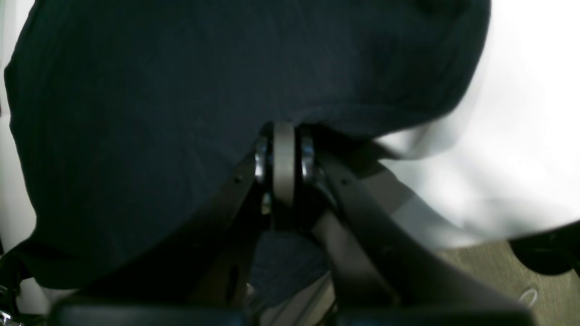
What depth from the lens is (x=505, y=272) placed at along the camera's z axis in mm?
736

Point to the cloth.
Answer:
(181, 82)

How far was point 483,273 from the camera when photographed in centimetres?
76.3

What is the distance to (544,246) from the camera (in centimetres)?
66.9

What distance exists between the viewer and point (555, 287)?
68.5 cm

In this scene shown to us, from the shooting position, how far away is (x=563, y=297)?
0.678m

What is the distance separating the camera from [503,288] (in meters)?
0.742

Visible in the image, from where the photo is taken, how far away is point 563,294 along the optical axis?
2.223ft
